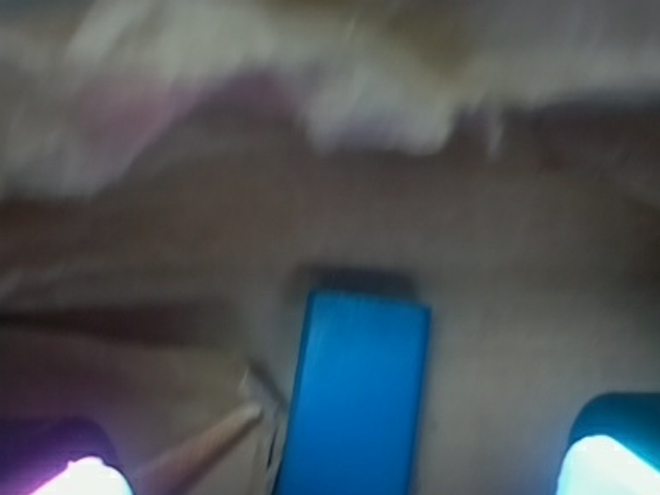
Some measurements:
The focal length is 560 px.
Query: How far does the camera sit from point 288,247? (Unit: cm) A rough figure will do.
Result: 14 centimetres.
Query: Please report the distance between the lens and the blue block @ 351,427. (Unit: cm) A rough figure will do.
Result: 13 centimetres.
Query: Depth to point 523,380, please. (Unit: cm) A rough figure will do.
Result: 14 centimetres.
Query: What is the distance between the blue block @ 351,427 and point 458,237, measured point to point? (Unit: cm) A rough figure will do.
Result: 5 centimetres.
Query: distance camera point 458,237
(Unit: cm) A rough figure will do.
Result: 14 centimetres.
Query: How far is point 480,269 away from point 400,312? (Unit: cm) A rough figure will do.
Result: 2 centimetres.
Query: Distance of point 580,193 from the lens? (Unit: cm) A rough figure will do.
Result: 13 centimetres.
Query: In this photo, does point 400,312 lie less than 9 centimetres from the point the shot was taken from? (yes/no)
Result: No.
